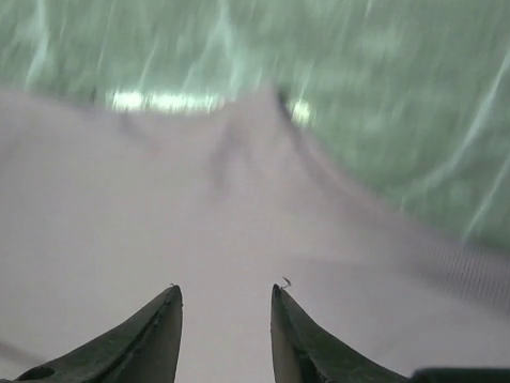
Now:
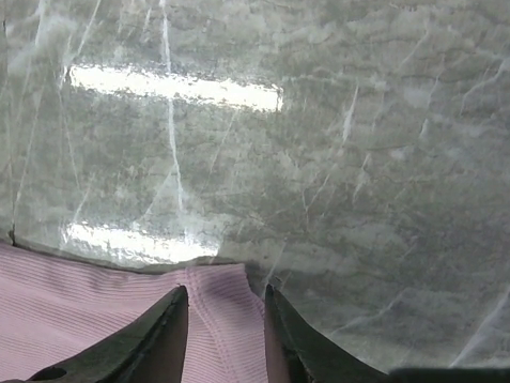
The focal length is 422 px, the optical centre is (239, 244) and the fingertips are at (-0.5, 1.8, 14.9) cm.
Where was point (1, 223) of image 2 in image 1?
[86, 84]
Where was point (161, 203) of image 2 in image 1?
[213, 46]
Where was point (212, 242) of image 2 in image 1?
[253, 74]
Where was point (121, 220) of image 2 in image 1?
[181, 67]
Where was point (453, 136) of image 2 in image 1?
out of view
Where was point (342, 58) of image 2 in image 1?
out of view
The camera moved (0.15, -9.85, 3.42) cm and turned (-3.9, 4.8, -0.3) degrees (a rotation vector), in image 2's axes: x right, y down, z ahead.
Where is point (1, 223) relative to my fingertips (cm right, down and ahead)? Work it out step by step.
Match in image 1: (86, 84)
Lens distortion: small
With the camera's turn undone = (86, 84) rotated by (3.9, -4.8, 0.3) degrees = (40, 43)
Parallax in y = 43 - 223 = -180 px
Pixels from centre = 43 - 244 = -201 px
Depth = (focal length × move down - pixels from centre × move ahead) / parallax = (422 × (-9.85) - (-201) × 3.42) / (-180) = (-4156.7 - (-687.42)) / (-180) = -3469.28 / (-180) = 19.3 cm
Right of the camera = (x - centre x) × depth / focal length = (1 - 239) × 19.3 / 422 = -10.9 cm
Down from the camera = (y - centre y) × depth / focal length = (223 - 244) × 19.3 / 422 = -1.0 cm
Offset = (right, down, depth) - fingertips = (-10.9, -1.0, 19.3) - (-0.5, 1.8, 14.9) = (-10.4, -2.8, 4.4) cm
Would closing now pinch that exact spot? no
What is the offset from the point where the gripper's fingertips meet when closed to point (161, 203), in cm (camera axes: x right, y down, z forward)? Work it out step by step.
Match in image 1: (213, 46)
Lens distortion: small
With the camera's turn undone = (213, 46) rotated by (3.9, -4.8, 0.3) degrees = (177, 8)
Parallax in y = 8 - 203 = -195 px
Pixels from centre = 8 - 244 = -236 px
Depth = (focal length × move down - pixels from centre × move ahead) / parallax = (422 × (-9.85) - (-236) × 3.42) / (-195) = (-4156.7 - (-807.12)) / (-195) = -3349.58 / (-195) = 17.2 cm
Right of the camera = (x - centre x) × depth / focal length = (161 - 239) × 17.2 / 422 = -3.2 cm
Down from the camera = (y - centre y) × depth / focal length = (203 - 244) × 17.2 / 422 = -1.7 cm
Offset = (right, down, depth) - fingertips = (-3.2, -1.7, 17.2) - (-0.5, 1.8, 14.9) = (-2.7, -3.5, 2.3) cm
Would closing now pinch that exact spot? no
